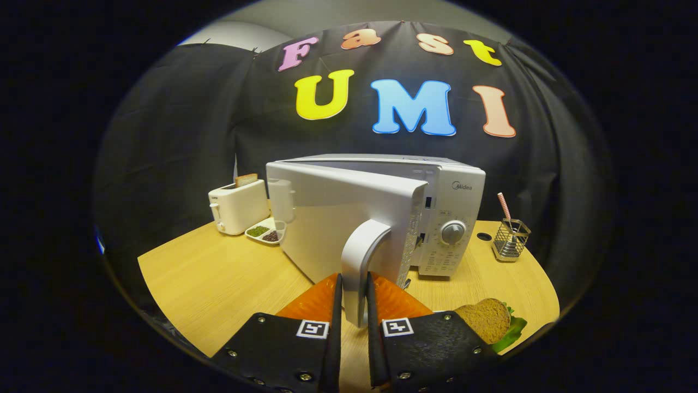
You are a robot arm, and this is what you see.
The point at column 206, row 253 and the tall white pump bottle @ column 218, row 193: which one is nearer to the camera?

No tall white pump bottle in this image.

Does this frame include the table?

Yes.

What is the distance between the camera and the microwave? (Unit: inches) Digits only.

5.2

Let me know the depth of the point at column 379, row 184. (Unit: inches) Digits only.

5.1

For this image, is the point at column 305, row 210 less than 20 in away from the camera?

Yes.

